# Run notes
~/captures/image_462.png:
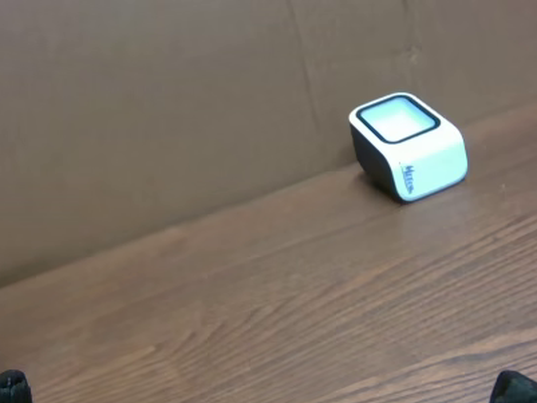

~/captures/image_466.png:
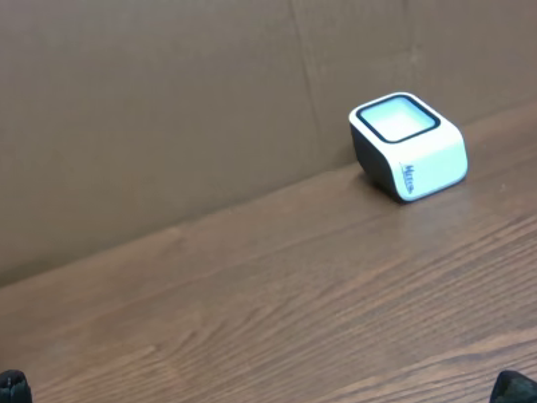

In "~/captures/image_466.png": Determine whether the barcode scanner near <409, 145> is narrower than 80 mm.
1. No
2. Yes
1.
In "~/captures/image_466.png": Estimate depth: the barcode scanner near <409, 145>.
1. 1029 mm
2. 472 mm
2.
